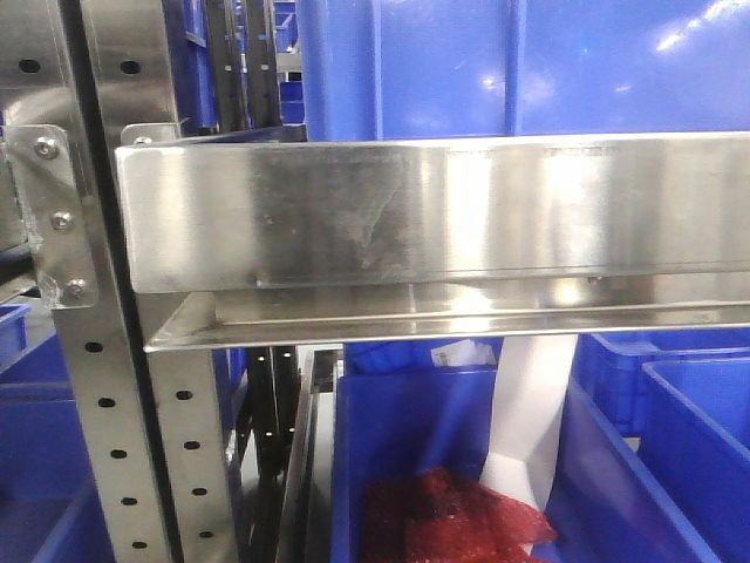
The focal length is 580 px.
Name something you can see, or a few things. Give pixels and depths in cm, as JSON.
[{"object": "blue bin", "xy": [46, 466], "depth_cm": 89.4}, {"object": "blue lower bin", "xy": [655, 459], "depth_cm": 91.1}]
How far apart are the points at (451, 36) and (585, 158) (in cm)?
8.6
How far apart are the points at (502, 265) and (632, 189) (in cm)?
7.2
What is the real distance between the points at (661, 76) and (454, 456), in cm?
75.5
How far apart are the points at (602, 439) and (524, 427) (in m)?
0.164
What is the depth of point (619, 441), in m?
0.704
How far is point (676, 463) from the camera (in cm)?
86.9
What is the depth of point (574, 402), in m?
0.832
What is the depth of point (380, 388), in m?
0.903
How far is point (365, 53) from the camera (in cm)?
27.1
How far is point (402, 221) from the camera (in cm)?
27.7
